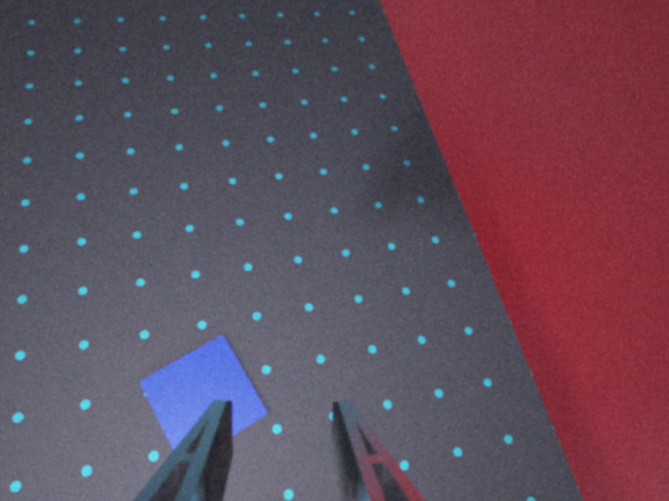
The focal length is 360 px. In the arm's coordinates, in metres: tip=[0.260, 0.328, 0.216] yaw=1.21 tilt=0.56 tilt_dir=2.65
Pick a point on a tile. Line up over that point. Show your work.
Tile: at (197, 387)
Going straight down, the gripper lands at: (259, 423)
Gap right in the picture ≈ -0.060 m
Gap up in the picture ≈ 0.031 m
Picture right, in the arm's axes = (cos(yaw), sin(yaw)) = (cos(1.21), sin(1.21)) = (0.353, 0.936)
Picture up, in the arm's axes = (-sin(yaw), cos(yaw)) = (-0.936, 0.353)
Move = gap right × picture right + gap up × picture up = -0.060 × (0.353, 0.936) + 0.031 × (-0.936, 0.353) = (-0.050, -0.045) m
Goal = tip + move = (0.260, 0.328) + (-0.050, -0.045) = (0.210, 0.283) m
Distance to move = √((-0.050)² + (-0.045)²) = 0.067 m
Lined up to begin with (within 0.02 m)? 0.067 ≥ 0.02, so no
